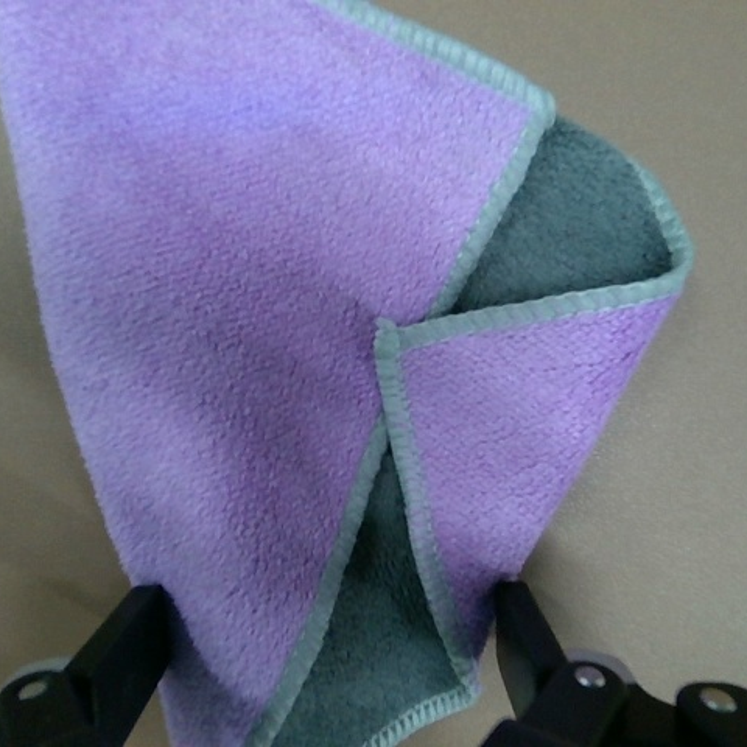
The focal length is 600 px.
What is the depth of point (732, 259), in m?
0.145
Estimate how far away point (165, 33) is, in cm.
12.7
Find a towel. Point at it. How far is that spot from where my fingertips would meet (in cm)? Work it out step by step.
Where the fingertips would meet: pixel (332, 595), depth ≈ 16.4 cm
Towel: pixel (357, 291), depth ≈ 13.4 cm
Forward = object depth − fingertip depth = 13.4 − 16.4 = -3.0 cm
Right of the fingertips ≈ 0.7 cm
Down from the fingertips ≈ -7.8 cm
Distance = √(forward² + right² + down²) = √((-3.0)² + 0.7² + (-7.8)²) = 8.4 cm
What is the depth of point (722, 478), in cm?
14.9
